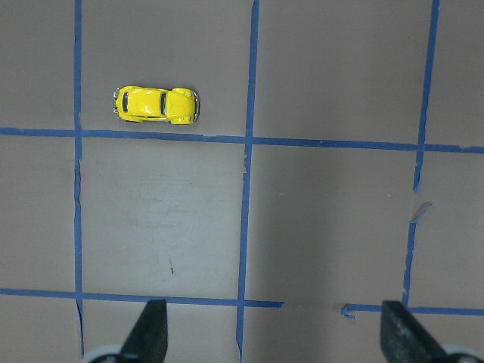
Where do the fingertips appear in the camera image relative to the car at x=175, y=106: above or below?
below
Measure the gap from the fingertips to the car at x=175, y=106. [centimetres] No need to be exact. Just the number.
35
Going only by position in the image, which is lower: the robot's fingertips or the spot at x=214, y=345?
the spot at x=214, y=345
